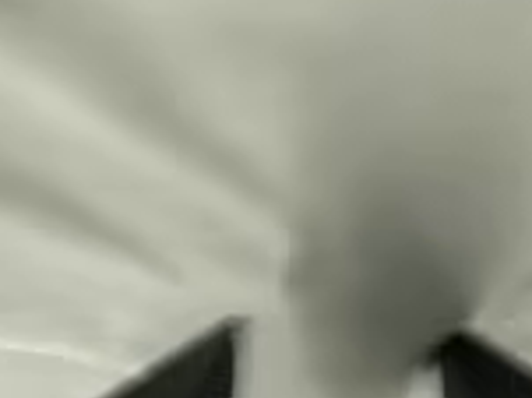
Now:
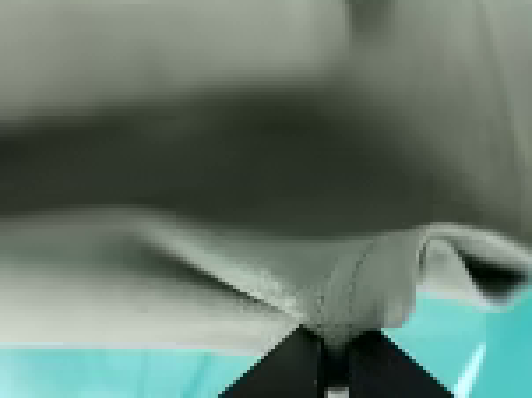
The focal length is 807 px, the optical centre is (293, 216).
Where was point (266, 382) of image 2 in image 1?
on the gripper
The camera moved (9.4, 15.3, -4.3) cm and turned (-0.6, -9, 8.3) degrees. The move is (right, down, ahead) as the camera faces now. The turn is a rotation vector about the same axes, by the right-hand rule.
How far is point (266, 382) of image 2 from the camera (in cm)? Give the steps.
In image 1: it moves with the camera, so can't triangulate
Depth ≈ 13.2 cm
